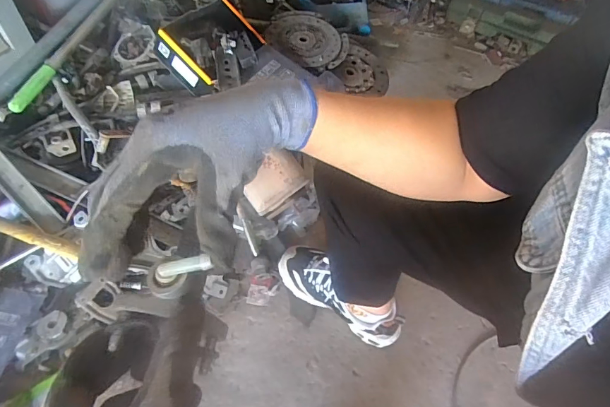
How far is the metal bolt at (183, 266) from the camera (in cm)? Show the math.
Edges: (154, 276), (210, 259)
True size ≈ 3.5 cm
Apparent size = √((210 − 154)² + (276 − 259)²) = 59 px
Focal length ≈ 400 px
Depth = focal length × true size / apparent size = 400 × 3.5 / 59 = 23.7 cm
